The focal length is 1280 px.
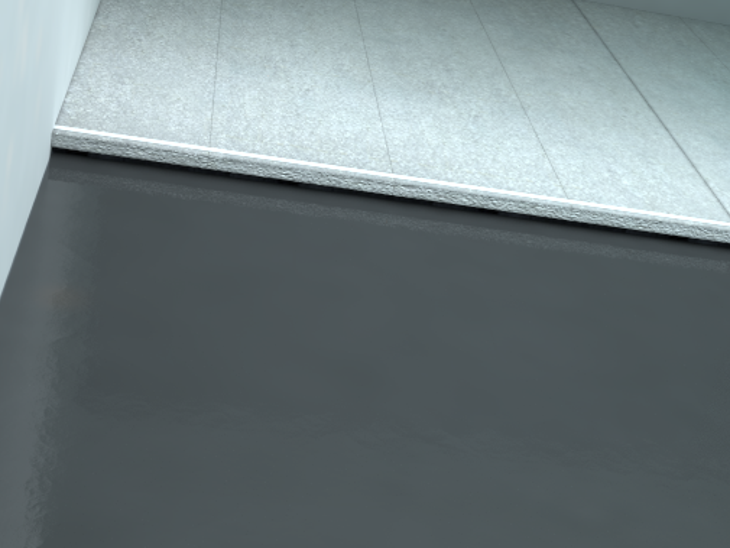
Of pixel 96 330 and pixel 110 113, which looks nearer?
pixel 96 330

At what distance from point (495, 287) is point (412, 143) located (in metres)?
0.63

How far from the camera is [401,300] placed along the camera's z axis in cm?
267

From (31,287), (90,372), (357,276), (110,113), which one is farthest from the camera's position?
(110,113)

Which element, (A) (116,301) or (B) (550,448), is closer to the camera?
(B) (550,448)

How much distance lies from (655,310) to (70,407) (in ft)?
4.45

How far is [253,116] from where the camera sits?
10.7ft

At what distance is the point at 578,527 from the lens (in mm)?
2103

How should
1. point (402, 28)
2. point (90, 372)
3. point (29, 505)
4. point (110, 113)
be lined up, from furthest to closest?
point (402, 28) → point (110, 113) → point (90, 372) → point (29, 505)

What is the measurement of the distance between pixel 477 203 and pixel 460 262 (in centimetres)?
27

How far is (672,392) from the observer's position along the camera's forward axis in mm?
2545

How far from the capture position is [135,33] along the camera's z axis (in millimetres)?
3632

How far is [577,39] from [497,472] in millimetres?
2582

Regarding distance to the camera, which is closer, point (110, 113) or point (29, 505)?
point (29, 505)

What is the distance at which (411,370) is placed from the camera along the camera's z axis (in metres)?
2.43

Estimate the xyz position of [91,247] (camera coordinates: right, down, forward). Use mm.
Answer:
(-557, -53, 2619)

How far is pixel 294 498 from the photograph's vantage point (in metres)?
2.03

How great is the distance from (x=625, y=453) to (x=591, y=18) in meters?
2.76

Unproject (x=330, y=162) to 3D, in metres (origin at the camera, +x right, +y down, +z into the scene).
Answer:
(-0.08, -0.27, 3.09)

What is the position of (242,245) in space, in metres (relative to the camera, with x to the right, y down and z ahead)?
(-0.26, -0.06, 2.75)

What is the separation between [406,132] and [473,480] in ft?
4.60

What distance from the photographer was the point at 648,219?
10.3ft

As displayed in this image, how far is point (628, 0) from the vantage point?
4.97m
